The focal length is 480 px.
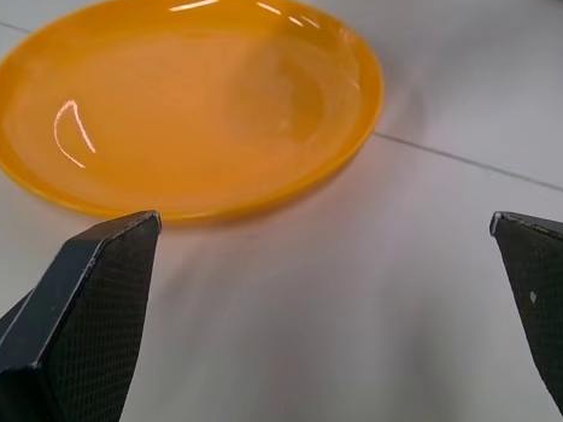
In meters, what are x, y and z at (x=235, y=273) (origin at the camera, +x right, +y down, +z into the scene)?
(-0.018, 0.024, 0.183)

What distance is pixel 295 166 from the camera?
21.9cm

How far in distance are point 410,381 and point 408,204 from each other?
8.3cm

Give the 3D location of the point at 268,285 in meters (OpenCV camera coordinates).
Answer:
(-0.005, 0.028, 0.180)

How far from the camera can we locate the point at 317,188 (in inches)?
8.57

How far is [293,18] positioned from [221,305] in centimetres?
19.7

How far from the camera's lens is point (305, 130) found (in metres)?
0.24

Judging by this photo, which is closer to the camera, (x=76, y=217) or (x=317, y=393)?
(x=317, y=393)

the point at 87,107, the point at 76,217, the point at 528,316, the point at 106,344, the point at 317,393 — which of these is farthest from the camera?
the point at 87,107

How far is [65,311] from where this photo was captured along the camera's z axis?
6.1 cm

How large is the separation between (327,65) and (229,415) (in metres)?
0.20

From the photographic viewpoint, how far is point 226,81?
10.60 inches

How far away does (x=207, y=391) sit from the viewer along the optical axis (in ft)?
0.49

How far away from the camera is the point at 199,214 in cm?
18.1

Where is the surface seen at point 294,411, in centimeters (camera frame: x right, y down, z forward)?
(0.4, 6.2, 14.8)

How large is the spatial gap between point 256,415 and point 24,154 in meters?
0.16

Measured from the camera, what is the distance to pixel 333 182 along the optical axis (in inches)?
8.70

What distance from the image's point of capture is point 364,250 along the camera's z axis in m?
0.19

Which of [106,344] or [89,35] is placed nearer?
[106,344]

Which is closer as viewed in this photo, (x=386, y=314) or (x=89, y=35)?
(x=386, y=314)

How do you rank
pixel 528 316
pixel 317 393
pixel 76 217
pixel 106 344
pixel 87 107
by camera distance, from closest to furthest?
pixel 106 344
pixel 528 316
pixel 317 393
pixel 76 217
pixel 87 107

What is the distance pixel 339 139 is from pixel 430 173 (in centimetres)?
4.6

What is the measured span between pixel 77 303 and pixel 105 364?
0.01 metres
